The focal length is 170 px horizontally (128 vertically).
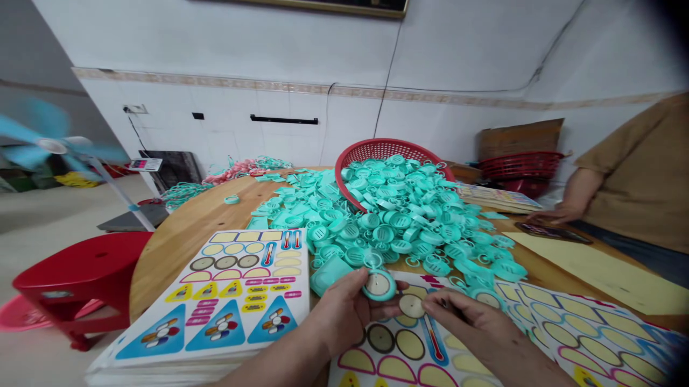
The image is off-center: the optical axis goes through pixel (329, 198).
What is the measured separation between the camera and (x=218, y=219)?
1.600ft

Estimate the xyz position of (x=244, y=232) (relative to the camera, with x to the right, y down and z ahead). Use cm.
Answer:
(-20.5, 11.0, 40.7)

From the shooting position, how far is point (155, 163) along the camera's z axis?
4.781 ft

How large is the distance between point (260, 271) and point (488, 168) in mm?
2010

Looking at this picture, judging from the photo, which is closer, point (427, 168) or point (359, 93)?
point (427, 168)

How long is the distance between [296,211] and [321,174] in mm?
274

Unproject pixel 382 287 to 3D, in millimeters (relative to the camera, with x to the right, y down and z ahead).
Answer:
(71, 157, 222)

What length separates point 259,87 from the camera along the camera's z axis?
4.058ft

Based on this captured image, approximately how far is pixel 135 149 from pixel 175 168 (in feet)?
1.008

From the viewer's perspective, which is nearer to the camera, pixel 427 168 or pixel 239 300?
pixel 239 300

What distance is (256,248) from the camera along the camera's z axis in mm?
352

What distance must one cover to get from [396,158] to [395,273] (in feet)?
1.467

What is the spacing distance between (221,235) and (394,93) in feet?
5.633

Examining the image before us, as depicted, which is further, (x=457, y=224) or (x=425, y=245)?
(x=457, y=224)

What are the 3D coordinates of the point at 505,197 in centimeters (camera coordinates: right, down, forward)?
(77.2, -0.3, 73.8)

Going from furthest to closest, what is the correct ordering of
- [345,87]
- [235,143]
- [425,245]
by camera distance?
1. [235,143]
2. [345,87]
3. [425,245]

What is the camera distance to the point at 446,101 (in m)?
1.388

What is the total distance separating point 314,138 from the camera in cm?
149.6

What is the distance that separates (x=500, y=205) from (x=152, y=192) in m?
2.709

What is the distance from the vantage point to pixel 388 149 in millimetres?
621

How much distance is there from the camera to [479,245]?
437mm

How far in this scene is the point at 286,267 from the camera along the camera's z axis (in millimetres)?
311

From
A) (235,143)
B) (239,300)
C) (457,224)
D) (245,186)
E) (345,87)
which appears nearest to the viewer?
(239,300)
